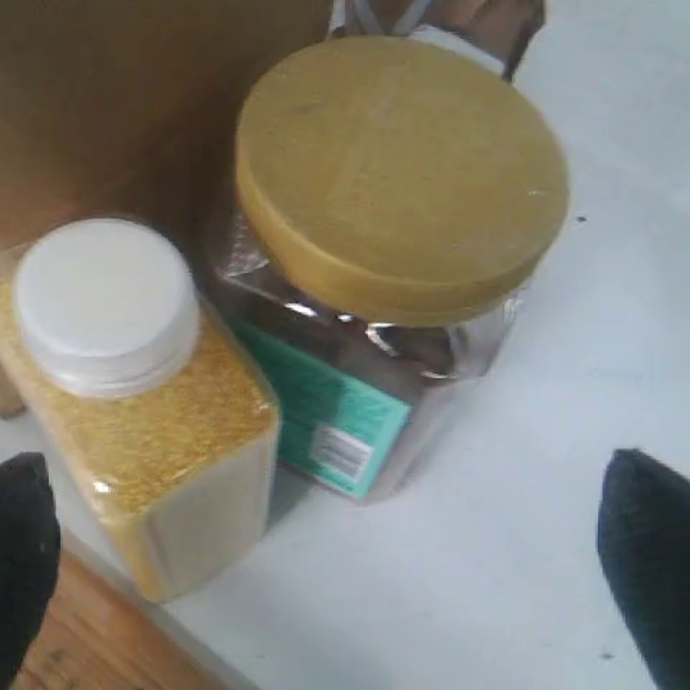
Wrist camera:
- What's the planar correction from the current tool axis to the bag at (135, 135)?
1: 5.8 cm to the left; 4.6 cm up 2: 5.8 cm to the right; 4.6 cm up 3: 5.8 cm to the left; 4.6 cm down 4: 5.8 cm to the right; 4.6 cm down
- 1
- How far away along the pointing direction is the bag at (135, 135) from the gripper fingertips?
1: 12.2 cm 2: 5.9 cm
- 1
